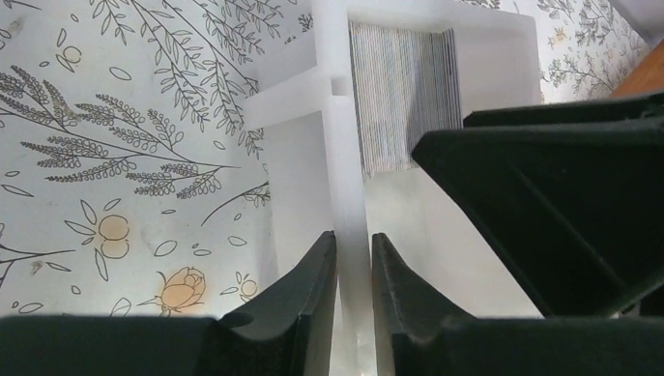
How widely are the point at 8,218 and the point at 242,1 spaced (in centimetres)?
12.9

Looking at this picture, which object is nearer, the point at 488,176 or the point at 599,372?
the point at 599,372

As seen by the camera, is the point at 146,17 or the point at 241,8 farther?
the point at 241,8

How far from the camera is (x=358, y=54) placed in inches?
5.67

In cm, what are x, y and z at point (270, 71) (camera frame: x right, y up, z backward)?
(-2.9, 5.6, -20.2)

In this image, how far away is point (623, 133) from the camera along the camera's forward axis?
0.335ft

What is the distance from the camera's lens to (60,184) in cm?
16.1

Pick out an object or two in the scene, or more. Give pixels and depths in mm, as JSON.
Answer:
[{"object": "white box", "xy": [491, 48], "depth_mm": 180}]

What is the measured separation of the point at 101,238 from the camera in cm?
16.8

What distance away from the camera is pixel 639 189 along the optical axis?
0.344ft

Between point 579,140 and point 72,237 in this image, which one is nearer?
point 579,140

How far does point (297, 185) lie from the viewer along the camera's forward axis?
0.593 ft

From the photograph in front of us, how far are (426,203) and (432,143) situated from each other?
117 mm

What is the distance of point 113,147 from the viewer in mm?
170

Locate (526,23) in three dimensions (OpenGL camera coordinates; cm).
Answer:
(9.0, 7.6, -18.6)

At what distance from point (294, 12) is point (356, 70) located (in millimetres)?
87

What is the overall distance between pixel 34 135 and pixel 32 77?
0.069 feet

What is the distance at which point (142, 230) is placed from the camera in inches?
6.91
